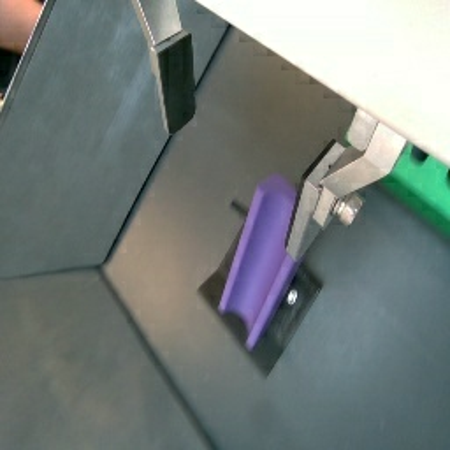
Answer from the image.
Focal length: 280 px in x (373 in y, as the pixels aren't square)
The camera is 368 mm above the table.
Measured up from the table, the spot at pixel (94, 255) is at 18 mm.
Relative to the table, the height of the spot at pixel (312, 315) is 0 mm.
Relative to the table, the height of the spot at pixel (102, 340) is 37 mm.
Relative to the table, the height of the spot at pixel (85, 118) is 84 mm.
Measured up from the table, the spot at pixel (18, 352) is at 104 mm.
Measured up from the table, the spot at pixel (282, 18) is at 292 mm.
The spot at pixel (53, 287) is 52 mm above the table.
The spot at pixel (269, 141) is 0 mm above the table.
